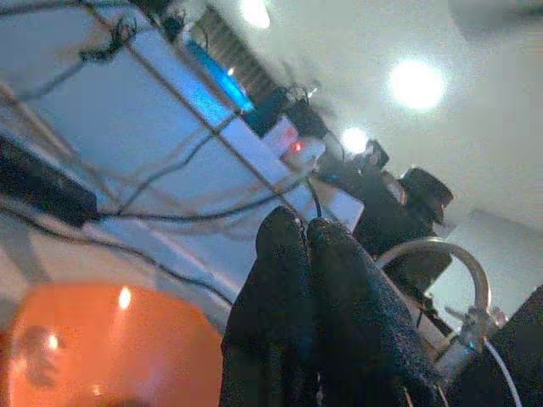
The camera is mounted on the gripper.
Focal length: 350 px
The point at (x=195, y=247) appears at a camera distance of 0.532 m.
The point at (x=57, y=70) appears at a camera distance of 0.393 m.
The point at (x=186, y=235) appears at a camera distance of 0.519 m.
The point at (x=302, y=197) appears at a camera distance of 0.542 m.
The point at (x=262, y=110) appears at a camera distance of 0.548 m.
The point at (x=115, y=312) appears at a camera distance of 0.248 m.
